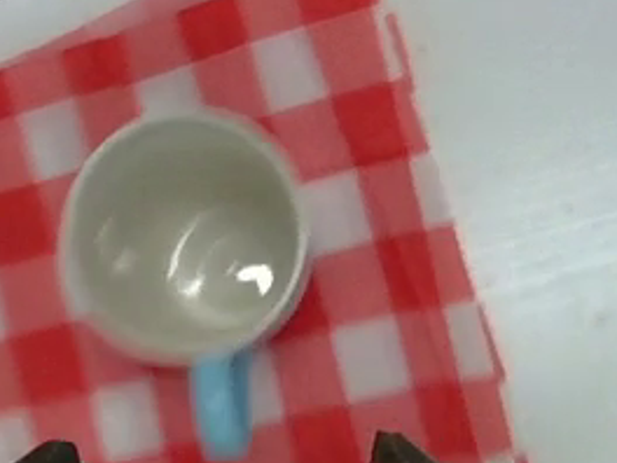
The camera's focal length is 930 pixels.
The distance between the camera and the spot at 552,424 comes out to 385 mm.
The estimated depth of the spot at 218,164 from the camera is 335 mm.
The straight-line distance between the cup seen at 188,239 and the spot at 297,260 is 77 mm.
Measured in 3D, the distance from the spot at 307,190 to the spot at 38,230 is 122 mm.
